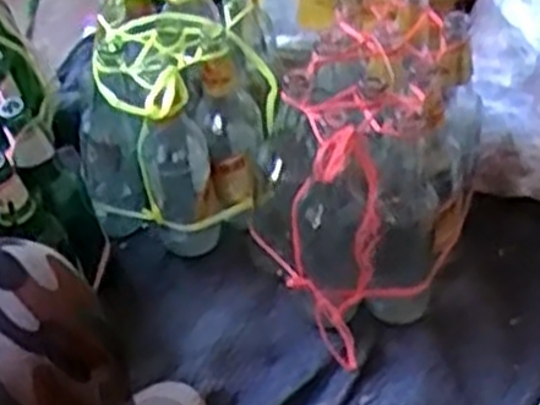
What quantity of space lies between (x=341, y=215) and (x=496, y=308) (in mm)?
231

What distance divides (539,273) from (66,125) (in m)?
0.602

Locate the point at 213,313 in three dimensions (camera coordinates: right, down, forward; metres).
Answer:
(-0.061, 0.120, 1.005)

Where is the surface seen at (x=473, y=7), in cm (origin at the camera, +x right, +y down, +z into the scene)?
(23.3, -22.3, 110.1)

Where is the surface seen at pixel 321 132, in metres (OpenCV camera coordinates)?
(0.045, -0.061, 0.828)

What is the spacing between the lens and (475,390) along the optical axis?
3.112 feet

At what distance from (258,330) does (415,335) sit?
0.165m

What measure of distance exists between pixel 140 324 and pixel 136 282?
60 millimetres

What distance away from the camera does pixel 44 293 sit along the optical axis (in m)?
0.425

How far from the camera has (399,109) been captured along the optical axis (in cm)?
84.1

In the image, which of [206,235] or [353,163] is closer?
[353,163]

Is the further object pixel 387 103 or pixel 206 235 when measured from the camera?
pixel 206 235

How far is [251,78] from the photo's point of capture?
1.043 m

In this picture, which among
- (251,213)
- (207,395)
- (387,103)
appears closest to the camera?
(387,103)

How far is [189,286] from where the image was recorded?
1.028 m

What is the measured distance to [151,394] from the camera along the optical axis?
3.005ft

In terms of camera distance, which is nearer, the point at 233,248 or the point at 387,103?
the point at 387,103

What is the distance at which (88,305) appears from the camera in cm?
45.4

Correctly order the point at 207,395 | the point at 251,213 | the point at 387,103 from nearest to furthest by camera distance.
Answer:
1. the point at 387,103
2. the point at 207,395
3. the point at 251,213

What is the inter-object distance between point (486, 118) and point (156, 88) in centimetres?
38.1

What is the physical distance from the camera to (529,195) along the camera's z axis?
108.1cm

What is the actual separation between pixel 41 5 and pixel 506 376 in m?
0.842

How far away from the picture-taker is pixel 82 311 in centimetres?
43.7
